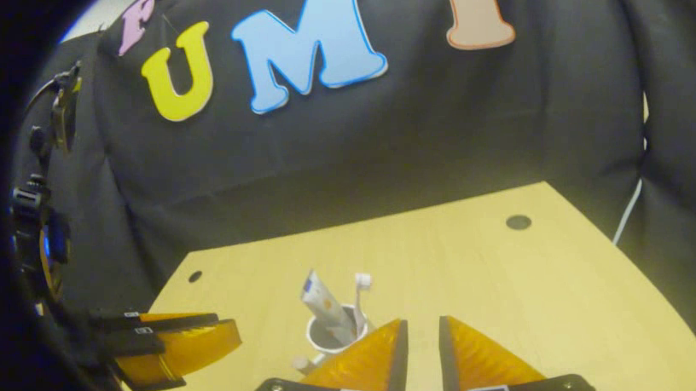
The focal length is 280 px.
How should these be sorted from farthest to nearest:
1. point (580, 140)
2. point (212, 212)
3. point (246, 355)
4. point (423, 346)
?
1. point (212, 212)
2. point (580, 140)
3. point (246, 355)
4. point (423, 346)

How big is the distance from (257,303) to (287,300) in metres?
0.082

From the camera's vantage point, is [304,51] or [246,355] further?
[304,51]

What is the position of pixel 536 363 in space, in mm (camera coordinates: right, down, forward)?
(202, 215, 207)

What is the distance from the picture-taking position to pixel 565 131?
465 millimetres

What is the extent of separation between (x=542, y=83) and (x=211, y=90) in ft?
2.453

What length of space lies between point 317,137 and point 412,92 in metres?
0.224

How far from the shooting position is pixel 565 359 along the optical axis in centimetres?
19.0

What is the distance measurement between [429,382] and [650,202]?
69.1 cm

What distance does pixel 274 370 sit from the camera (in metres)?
0.339

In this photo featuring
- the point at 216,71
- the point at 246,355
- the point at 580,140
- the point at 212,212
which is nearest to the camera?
the point at 246,355

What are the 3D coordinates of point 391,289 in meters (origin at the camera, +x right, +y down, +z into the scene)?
(0.068, 0.173, 0.432)

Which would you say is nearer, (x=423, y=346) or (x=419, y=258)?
(x=423, y=346)

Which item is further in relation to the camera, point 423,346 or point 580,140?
point 580,140

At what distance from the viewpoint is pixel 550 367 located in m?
0.192

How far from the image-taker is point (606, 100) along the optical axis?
38.8 centimetres

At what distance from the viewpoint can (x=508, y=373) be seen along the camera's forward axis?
7.0cm

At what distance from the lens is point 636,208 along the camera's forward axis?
43.8cm

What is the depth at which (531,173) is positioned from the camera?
1.783ft

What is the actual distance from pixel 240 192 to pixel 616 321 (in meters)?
0.839

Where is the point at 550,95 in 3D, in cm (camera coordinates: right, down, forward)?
(40.0, -25.5, 43.9)

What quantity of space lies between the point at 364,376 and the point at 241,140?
0.662m

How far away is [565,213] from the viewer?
16.67 inches
